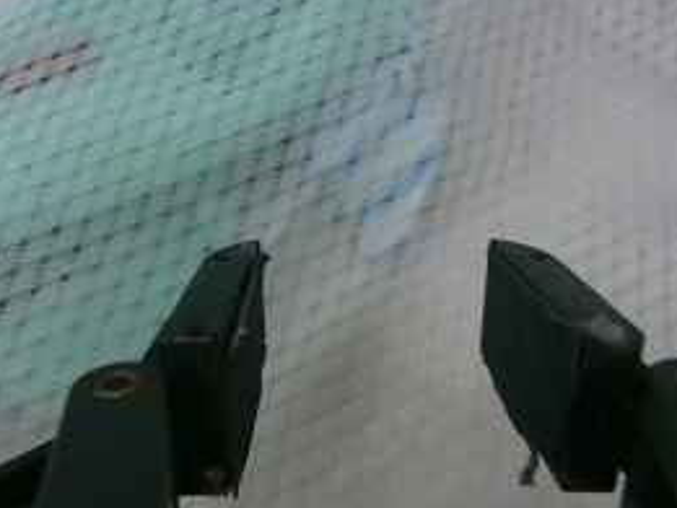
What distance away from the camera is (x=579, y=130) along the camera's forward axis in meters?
0.167

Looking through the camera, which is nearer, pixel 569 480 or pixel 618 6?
pixel 569 480

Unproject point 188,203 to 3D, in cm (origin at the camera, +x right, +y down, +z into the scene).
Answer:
(-4.4, -1.5, 16.3)

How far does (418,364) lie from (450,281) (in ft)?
0.080

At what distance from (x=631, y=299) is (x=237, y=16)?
140mm

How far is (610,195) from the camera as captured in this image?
15.8 cm

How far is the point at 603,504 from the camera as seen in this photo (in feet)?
0.426

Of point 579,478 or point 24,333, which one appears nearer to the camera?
point 579,478

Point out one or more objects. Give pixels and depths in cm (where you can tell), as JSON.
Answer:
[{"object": "white mesh bag", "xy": [613, 128]}, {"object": "small blue-and-white label", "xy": [392, 177], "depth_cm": 16.4}]

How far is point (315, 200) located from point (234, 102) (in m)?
0.039

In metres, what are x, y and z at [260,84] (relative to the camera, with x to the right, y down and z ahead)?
(-0.024, -0.051, 0.169)

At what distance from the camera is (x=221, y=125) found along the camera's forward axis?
0.167m

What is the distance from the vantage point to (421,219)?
161 mm

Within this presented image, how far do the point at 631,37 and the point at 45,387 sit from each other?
0.666 ft

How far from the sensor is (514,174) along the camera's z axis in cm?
16.3

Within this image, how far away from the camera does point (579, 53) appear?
0.582ft

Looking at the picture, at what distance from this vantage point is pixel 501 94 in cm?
17.2
